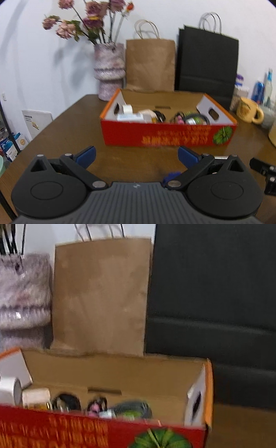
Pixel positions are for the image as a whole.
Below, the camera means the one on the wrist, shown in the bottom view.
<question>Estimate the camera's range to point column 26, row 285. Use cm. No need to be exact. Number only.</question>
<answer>57</answer>
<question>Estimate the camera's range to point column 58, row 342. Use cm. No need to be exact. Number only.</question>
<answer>63</answer>
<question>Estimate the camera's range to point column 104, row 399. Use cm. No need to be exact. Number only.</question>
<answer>38</answer>
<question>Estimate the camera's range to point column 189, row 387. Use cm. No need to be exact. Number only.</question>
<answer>48</answer>
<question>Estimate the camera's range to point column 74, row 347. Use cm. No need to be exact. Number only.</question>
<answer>61</answer>
